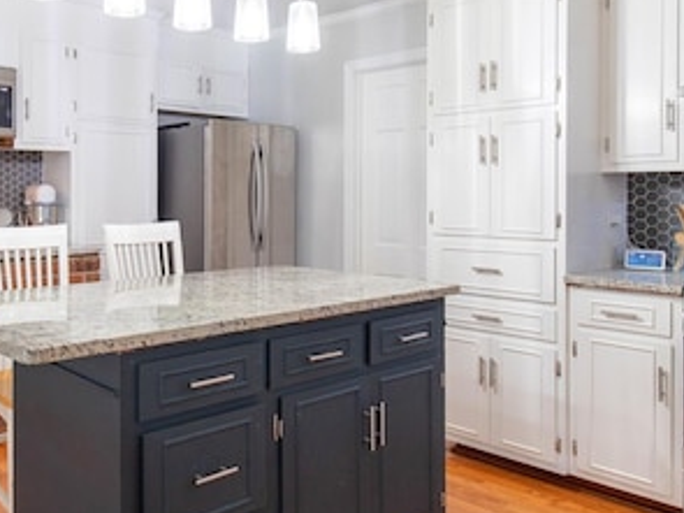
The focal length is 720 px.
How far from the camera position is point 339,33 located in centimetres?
470

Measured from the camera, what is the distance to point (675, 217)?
3465mm

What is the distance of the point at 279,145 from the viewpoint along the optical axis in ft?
15.4

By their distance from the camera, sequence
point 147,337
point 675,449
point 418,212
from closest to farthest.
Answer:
point 147,337 → point 675,449 → point 418,212

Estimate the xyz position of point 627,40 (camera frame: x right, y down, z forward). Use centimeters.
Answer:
(116, -91, 328)

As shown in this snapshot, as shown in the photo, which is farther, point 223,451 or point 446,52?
point 446,52

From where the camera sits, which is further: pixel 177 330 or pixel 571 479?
pixel 571 479

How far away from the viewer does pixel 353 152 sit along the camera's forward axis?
467cm

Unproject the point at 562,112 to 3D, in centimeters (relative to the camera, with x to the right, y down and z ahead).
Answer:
(86, -59, 312)

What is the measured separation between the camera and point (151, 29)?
4.29m

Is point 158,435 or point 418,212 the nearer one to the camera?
point 158,435

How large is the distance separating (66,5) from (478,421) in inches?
120

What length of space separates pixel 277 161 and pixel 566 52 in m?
2.07

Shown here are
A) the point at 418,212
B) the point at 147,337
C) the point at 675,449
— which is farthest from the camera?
the point at 418,212

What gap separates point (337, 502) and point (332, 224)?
9.38 ft

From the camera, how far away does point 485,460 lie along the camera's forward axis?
3.50 m

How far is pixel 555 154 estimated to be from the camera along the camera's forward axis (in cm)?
315

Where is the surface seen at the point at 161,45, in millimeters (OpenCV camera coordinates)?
(-1182, -1379, 4529)

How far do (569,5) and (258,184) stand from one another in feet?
6.91

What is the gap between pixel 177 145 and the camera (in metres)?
4.51

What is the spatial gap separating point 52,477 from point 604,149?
262 cm

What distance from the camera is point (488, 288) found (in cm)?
337

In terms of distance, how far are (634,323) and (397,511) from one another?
4.14 ft
